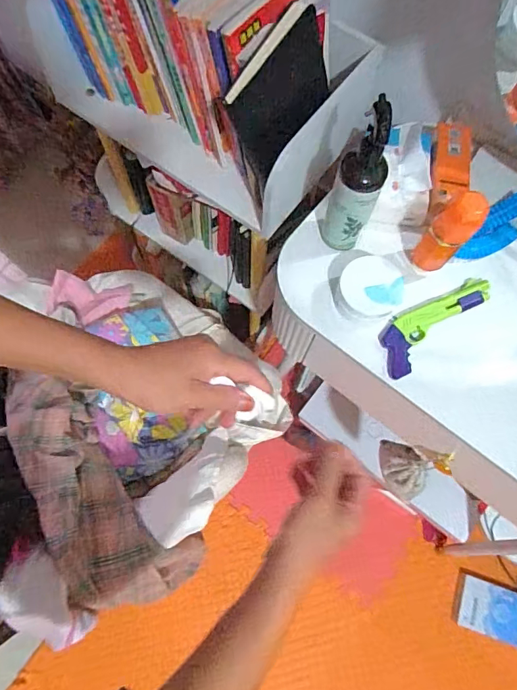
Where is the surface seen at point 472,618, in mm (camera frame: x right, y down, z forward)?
(532, 679, 1129)

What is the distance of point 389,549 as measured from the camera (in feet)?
3.878

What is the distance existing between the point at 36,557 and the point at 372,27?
79.5 cm

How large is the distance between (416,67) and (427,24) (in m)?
0.047

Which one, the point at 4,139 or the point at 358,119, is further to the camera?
the point at 4,139

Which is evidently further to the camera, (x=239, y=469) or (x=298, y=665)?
(x=298, y=665)

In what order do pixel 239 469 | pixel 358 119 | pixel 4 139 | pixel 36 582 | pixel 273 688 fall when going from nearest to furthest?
pixel 36 582, pixel 358 119, pixel 239 469, pixel 273 688, pixel 4 139

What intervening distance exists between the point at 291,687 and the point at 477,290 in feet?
3.482

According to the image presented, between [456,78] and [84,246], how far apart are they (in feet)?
3.980

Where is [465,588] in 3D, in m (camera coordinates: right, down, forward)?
(0.523, 0.615, 1.150)

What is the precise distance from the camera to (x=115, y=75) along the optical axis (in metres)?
0.680

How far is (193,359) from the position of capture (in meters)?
0.352

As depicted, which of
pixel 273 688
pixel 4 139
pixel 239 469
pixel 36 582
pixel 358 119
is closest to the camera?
pixel 36 582

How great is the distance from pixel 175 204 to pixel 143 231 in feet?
0.605

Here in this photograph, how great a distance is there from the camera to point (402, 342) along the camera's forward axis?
0.562 m

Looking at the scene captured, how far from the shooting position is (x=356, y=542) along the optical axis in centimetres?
120.0

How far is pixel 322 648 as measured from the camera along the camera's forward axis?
1130 millimetres

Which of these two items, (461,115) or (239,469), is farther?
(239,469)

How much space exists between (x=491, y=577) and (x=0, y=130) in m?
1.855

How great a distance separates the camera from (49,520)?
58.2cm

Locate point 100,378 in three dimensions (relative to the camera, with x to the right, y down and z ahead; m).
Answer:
(-0.121, 0.026, 0.350)

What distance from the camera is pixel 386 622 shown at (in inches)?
44.67

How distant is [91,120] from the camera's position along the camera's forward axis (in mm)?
710
